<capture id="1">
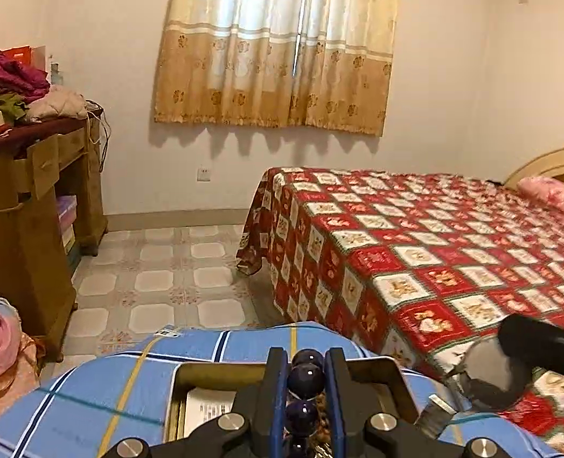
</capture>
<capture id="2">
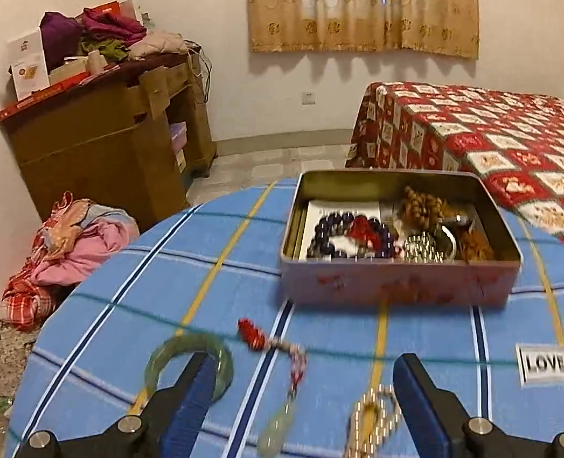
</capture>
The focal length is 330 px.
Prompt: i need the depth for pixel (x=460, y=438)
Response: 0.2 feet

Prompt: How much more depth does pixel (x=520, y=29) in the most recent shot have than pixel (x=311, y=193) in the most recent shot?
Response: 4.0 feet

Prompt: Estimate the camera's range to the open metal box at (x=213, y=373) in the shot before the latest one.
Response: 0.9 feet

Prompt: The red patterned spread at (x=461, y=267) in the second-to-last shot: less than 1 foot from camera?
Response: No

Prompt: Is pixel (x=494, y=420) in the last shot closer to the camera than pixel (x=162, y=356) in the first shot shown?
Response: Yes

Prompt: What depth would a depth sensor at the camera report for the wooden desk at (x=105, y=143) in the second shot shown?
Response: 3.3 feet

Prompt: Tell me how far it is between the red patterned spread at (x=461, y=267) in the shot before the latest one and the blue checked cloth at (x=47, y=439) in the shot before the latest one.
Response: 2.3 feet

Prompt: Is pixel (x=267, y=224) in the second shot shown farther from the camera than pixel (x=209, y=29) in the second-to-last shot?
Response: No

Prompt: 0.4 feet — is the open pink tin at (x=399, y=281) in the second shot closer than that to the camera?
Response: No

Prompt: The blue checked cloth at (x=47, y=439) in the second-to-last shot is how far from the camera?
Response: 0.6 feet

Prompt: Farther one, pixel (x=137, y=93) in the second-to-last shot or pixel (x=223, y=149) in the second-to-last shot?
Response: Pixel (x=223, y=149) in the second-to-last shot

